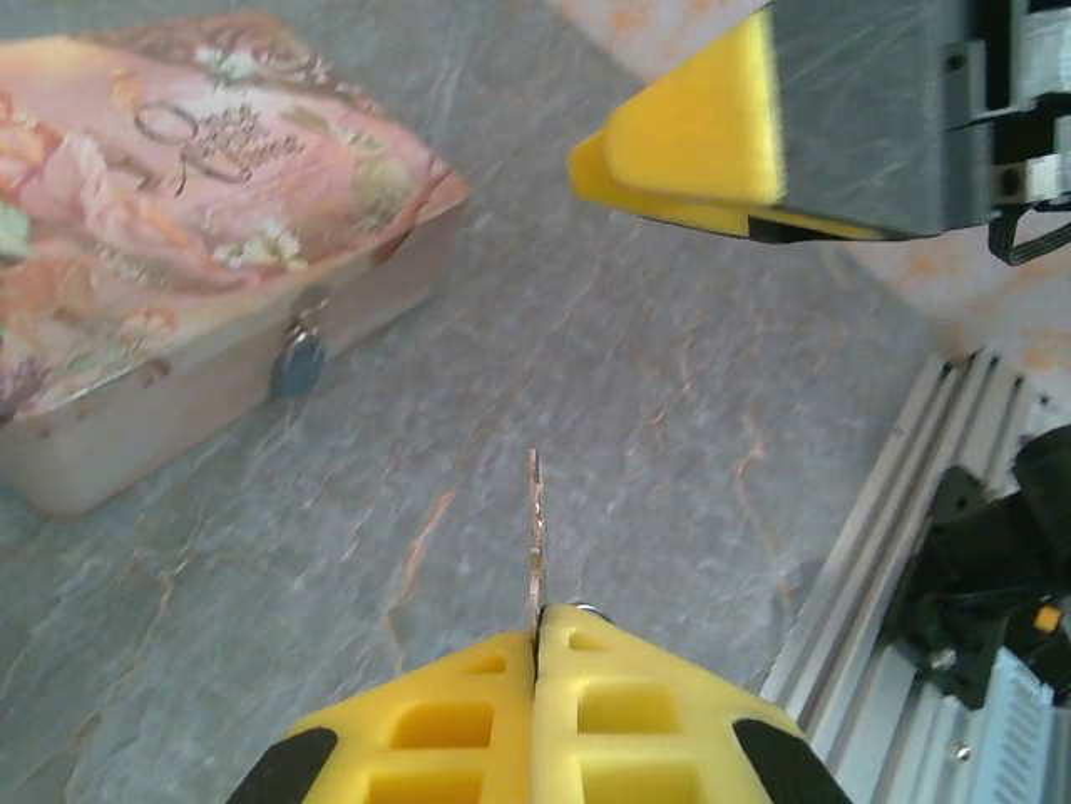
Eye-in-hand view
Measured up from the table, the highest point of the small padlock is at 7.5 centimeters.
